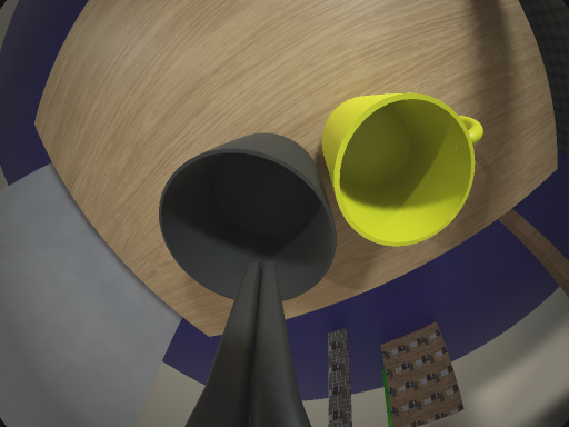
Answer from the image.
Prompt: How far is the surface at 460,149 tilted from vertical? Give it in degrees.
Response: 0 deg

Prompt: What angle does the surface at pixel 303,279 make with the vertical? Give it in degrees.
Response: 2 deg

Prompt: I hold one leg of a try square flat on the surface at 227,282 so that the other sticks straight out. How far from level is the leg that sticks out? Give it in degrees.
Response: 2 deg

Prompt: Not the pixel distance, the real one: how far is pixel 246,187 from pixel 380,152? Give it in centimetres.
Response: 13.7 cm

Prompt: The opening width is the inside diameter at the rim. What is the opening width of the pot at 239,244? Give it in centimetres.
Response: 11.9 cm

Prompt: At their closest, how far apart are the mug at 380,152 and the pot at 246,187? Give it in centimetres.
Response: 0.5 cm

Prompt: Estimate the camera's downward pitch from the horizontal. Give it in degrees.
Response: 61 deg

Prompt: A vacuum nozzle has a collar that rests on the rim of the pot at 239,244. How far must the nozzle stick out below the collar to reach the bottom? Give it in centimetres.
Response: 9.1 cm

